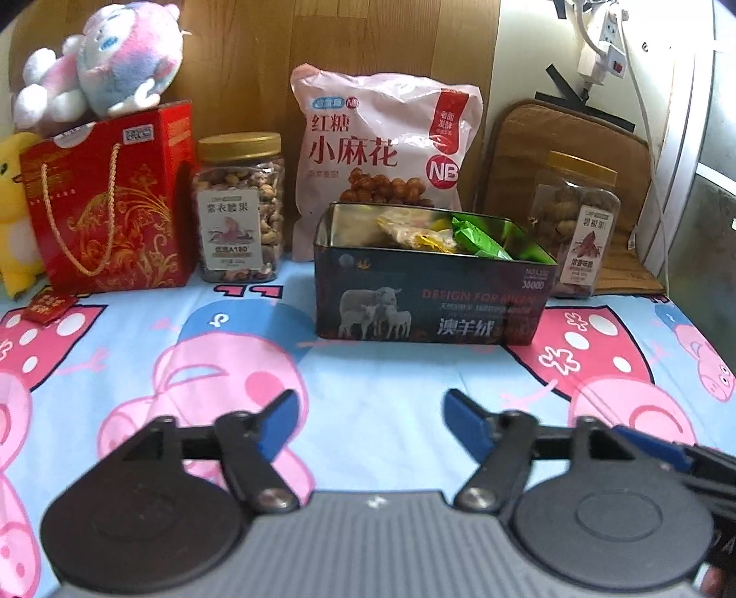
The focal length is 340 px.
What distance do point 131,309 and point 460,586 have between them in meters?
0.375

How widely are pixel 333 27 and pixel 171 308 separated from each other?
1.229 ft

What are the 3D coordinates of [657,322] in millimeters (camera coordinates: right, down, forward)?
(399, 9, 366)

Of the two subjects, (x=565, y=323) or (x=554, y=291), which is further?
(x=554, y=291)

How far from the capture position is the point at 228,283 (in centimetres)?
35.6

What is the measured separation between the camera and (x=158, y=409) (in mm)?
204

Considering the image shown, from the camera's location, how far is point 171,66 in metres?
0.239

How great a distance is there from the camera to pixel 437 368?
273mm

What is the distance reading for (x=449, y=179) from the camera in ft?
1.227

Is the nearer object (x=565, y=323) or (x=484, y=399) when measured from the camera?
(x=484, y=399)

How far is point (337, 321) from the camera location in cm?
28.1

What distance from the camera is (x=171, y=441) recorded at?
75 millimetres

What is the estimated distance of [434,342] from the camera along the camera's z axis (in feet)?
0.973

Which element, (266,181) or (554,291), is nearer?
(266,181)

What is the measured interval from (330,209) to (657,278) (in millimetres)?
637

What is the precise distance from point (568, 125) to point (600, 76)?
10.5 centimetres

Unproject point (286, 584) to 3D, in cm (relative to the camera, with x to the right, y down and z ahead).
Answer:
(-1.3, 4.0, 3.8)

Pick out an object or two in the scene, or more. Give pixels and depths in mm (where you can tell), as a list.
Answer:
- pecan jar (575, 221): 331 mm
- dark metal tin (433, 304): 274 mm
- nut jar (239, 207): 307 mm
- brown mat (571, 148): 415 mm
- red gift bag (111, 203): 242 mm
- plush toy (101, 60)
